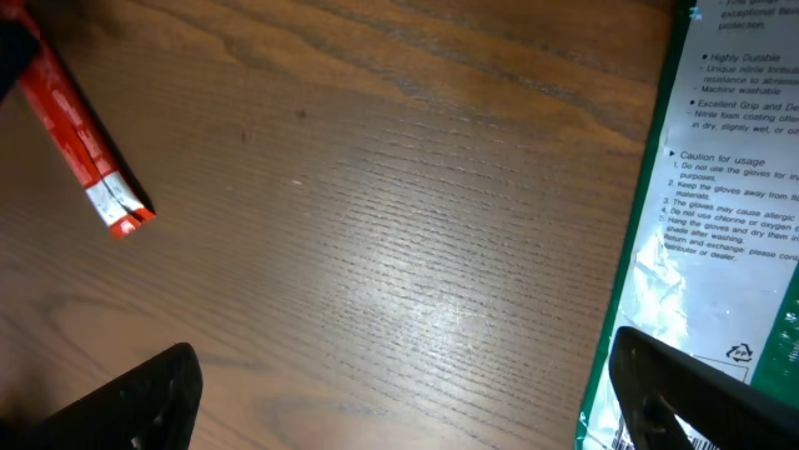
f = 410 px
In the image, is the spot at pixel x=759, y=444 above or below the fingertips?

below

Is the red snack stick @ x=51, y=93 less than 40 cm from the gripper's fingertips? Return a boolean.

true

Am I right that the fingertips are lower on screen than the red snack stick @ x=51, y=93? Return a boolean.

true

